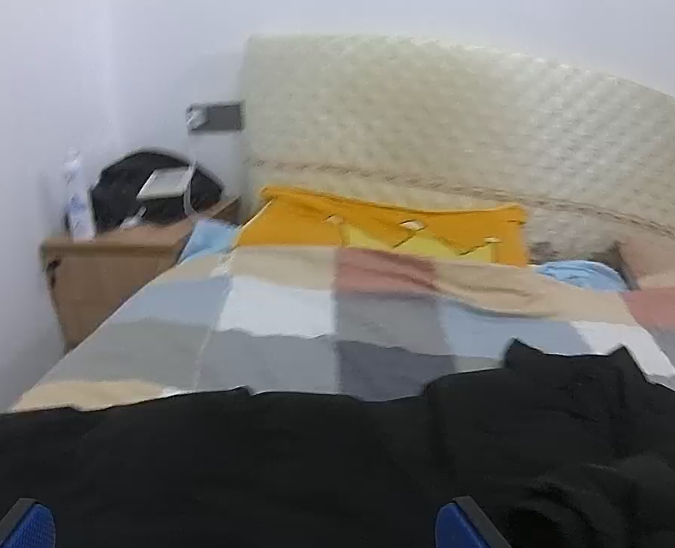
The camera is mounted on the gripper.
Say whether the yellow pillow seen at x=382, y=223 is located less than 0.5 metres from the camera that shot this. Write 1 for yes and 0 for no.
0
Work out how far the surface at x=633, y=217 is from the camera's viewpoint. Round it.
1.06 metres.
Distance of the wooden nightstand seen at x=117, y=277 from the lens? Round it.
1.02 metres.
